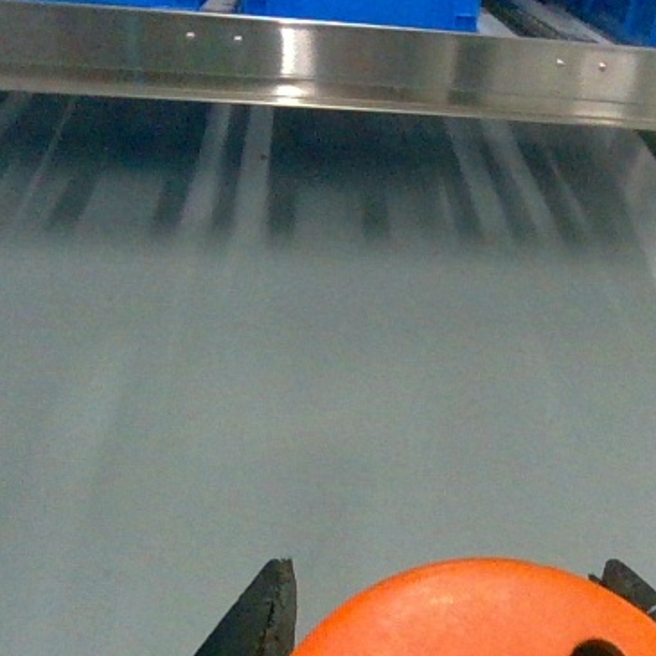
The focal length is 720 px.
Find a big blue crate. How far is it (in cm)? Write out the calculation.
Location: (444, 6)
Edge pixels: (243, 5), (478, 5)
Span in pixels = 478 - 243 = 235 px
Physical span ≈ 30.8 cm
Depth = focal length · physical span / span in pixels = 720 · 30.8 / 235 = 94.4 cm
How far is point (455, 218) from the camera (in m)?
1.328
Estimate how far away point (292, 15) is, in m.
0.955
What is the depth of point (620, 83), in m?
0.977
